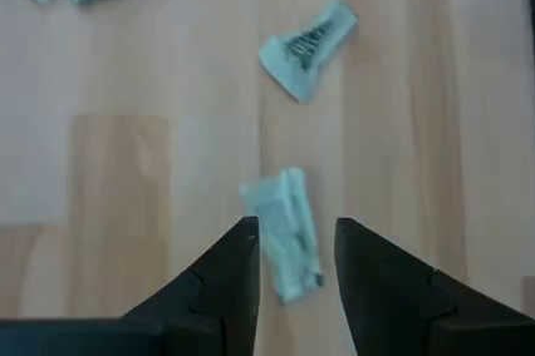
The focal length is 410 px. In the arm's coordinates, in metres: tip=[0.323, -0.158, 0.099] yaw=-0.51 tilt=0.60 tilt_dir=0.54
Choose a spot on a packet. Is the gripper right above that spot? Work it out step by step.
Packet: at (284, 241)
Going straight down, the gripper lands at: (223, 233)
Offset right in the image ≈ 0.030 m
Offset up in the image ≈ -0.004 m
Image right, in the arm's axes = (cos(yaw), sin(yaw)) = (cos(-0.51), sin(-0.51)) = (0.873, -0.488)
Image up, in the arm's axes = (-sin(yaw), cos(yaw)) = (0.488, 0.873)
Move = offset right × image right + offset up × image up = 0.030 × (0.873, -0.488) + (-0.004) × (0.488, 0.873) = (0.024, -0.018) m
Target = tip + move = (0.323, -0.158) + (0.024, -0.018) = (0.347, -0.176) m
Distance to move = √(0.024² + (-0.018)²) = 0.030 m
Lined up (within 0.02 m)? 0.030 ≥ 0.02, so no
